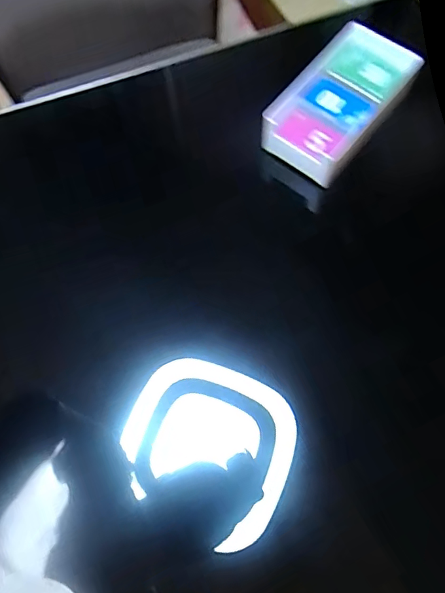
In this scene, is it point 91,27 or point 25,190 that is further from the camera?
point 91,27

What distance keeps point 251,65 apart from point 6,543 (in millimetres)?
705

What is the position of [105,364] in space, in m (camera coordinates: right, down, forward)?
(-0.219, 0.126, 0.855)

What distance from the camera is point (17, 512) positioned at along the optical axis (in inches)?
17.49

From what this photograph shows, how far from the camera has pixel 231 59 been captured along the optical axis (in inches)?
27.50

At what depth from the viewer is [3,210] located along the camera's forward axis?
0.76 metres

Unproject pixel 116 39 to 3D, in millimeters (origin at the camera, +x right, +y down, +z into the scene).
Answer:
(-281, -684, 1222)

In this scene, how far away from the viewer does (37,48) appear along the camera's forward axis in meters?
1.21

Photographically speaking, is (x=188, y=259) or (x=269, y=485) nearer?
(x=188, y=259)

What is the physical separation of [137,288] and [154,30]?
803mm

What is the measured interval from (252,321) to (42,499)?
1.641 ft

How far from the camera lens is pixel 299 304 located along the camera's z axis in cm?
83.6

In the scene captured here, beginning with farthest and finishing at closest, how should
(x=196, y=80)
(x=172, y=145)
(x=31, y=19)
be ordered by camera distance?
1. (x=31, y=19)
2. (x=172, y=145)
3. (x=196, y=80)

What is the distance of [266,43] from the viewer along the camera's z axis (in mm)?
692

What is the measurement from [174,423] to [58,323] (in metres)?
1.23

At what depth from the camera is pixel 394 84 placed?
0.57 meters

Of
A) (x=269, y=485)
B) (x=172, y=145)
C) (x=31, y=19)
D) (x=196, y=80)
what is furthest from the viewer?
(x=269, y=485)

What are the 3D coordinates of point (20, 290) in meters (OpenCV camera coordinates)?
(-0.326, -0.010, 0.742)

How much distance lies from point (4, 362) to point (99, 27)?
948mm

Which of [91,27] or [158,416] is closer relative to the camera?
[91,27]

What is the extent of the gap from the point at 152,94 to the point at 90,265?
0.961ft

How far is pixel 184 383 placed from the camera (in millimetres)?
1911

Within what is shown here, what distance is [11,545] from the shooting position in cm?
43.4
